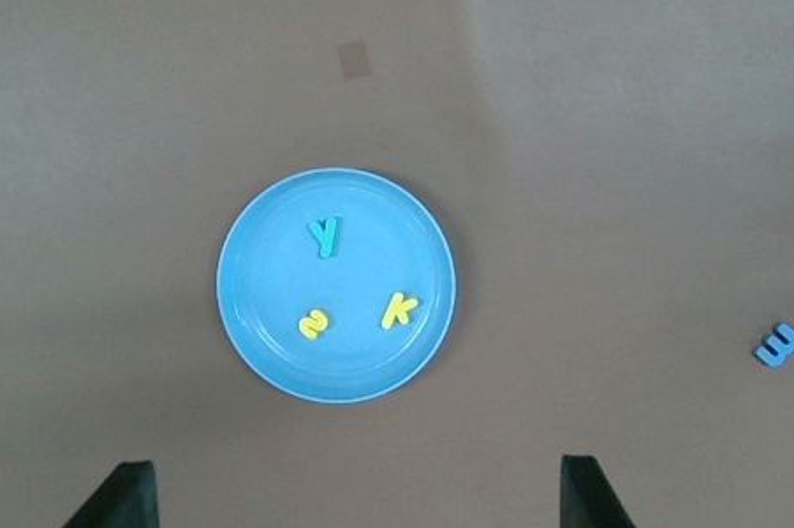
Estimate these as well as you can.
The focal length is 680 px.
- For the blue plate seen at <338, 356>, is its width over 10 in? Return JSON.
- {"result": false}
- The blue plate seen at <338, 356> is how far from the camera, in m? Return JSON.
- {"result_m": 0.59}
